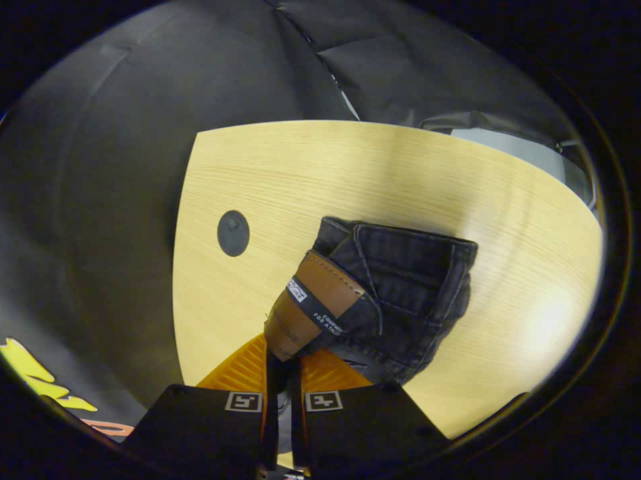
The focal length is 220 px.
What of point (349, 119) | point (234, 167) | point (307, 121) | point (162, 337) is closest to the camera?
point (307, 121)

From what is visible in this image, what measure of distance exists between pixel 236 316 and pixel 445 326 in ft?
0.775

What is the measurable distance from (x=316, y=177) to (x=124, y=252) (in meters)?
0.284

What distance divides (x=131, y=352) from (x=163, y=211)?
315 mm

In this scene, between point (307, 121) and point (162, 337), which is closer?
point (307, 121)

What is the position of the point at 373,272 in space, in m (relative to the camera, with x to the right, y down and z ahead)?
(0.038, 0.025, 0.147)

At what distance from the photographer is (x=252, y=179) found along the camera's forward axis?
0.710ft

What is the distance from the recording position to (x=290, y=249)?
7.87 inches

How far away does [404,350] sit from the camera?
0.411ft

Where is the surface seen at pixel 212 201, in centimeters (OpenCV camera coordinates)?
(-13.8, -5.8, 24.8)

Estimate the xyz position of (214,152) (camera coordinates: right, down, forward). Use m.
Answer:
(-0.138, -0.138, 0.243)

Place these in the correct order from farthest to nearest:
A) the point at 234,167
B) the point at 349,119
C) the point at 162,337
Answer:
the point at 349,119 → the point at 162,337 → the point at 234,167

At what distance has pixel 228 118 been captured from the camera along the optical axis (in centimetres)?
26.7

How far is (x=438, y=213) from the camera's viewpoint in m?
0.142

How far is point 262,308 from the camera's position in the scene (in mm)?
220

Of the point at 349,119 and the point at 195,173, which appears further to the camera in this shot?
the point at 349,119

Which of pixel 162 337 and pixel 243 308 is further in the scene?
pixel 162 337

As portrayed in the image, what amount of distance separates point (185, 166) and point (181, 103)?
0.392 ft

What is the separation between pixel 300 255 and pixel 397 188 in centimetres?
10.8

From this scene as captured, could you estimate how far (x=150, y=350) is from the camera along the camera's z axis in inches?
10.64

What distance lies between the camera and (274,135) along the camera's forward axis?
20.0 cm

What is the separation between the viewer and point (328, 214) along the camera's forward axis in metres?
0.181

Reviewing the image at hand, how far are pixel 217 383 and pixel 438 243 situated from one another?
149 millimetres
